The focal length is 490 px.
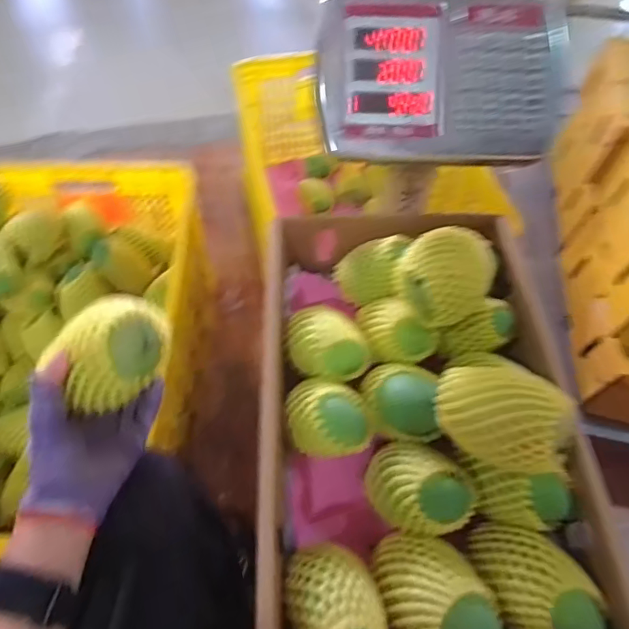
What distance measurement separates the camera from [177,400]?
0.74m

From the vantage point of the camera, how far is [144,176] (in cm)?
81.8

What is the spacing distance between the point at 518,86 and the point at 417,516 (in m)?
0.41

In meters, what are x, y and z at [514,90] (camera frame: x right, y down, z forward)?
(0.195, -0.219, 0.457)

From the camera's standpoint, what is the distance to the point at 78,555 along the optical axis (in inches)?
14.10

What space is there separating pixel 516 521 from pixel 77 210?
32.10 inches

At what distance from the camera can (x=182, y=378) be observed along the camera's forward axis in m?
0.78

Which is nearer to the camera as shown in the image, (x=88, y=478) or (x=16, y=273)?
(x=88, y=478)

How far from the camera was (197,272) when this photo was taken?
0.97 m

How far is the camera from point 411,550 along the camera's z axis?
0.42m

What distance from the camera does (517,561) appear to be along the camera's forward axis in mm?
414

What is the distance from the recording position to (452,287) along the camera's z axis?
45.3 cm

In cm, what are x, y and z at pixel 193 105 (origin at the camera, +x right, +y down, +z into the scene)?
(-53.0, -91.7, 203.1)

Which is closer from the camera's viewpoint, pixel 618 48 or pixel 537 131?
pixel 537 131

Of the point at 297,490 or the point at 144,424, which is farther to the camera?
the point at 297,490

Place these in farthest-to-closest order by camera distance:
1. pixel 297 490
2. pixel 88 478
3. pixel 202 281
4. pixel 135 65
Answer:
pixel 135 65, pixel 202 281, pixel 297 490, pixel 88 478

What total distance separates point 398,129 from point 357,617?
0.41 m

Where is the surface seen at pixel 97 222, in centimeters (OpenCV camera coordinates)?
(-40.2, -17.2, 88.3)

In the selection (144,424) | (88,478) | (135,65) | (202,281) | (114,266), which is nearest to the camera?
(88,478)

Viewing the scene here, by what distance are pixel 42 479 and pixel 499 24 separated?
557mm

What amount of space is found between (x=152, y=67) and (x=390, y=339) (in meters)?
1.97

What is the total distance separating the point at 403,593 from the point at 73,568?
239 millimetres

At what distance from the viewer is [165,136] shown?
6.058ft
